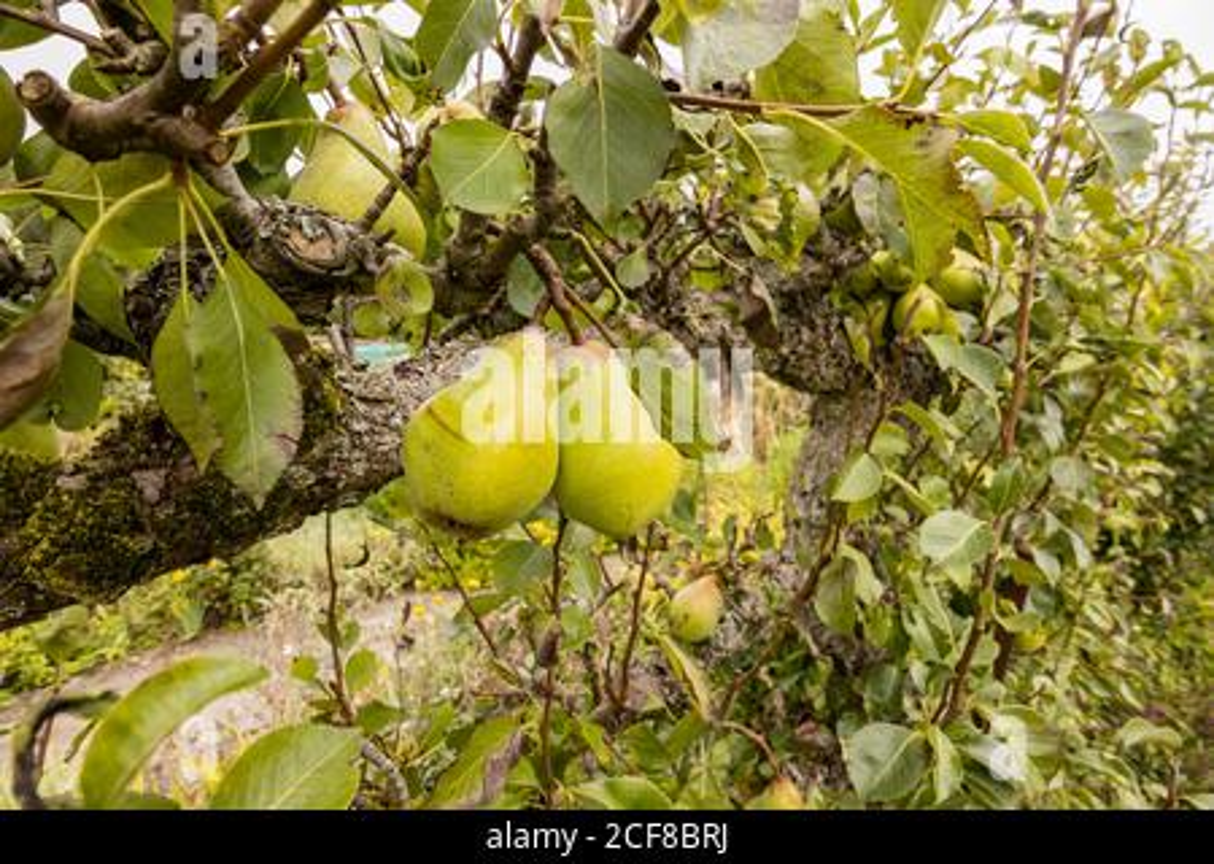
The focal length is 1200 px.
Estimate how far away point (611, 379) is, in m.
0.501
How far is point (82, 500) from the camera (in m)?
0.558
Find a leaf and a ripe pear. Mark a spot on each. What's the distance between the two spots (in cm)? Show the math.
Leaf: pixel (246, 379), depth: about 47.0 cm
Ripe pear: pixel (484, 441), depth: about 46.9 cm
Gap in the image plane: about 9.6 cm
Depth gap = 47.0 - 46.9 = 0.1 cm
Total distance = sqrt(gap in the image plane^2 + depth gap^2) = sqrt(9.6^2 + 0.1^2) = 9.6 cm
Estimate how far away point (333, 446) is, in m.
0.609
